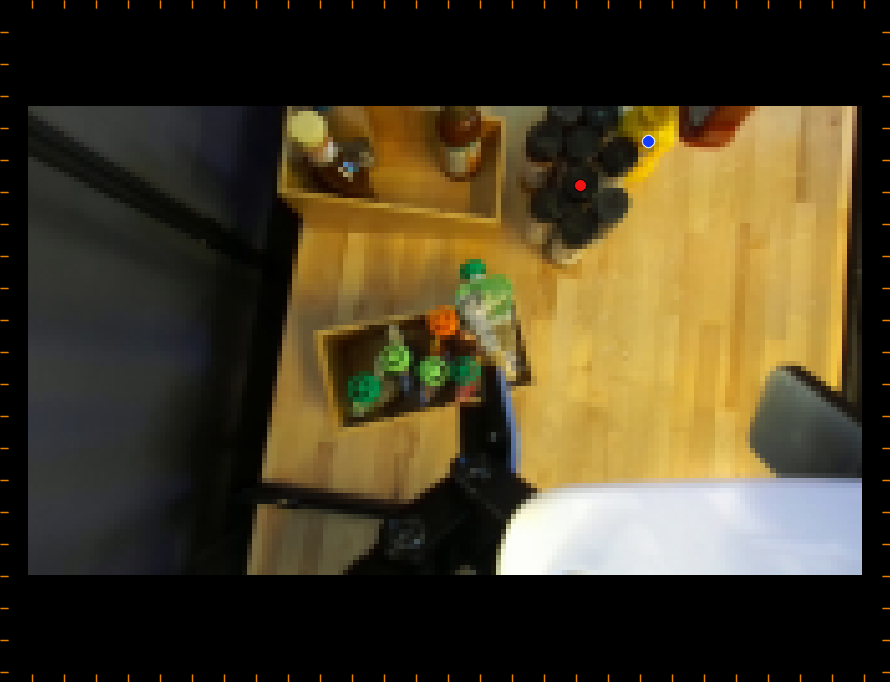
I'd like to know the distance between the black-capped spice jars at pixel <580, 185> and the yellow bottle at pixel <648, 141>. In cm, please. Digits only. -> 9.8
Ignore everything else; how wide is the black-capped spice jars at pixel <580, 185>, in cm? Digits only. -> 4.4
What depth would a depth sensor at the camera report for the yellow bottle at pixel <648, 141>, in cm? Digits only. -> 55.4
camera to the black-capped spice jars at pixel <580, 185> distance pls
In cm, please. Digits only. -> 55.1
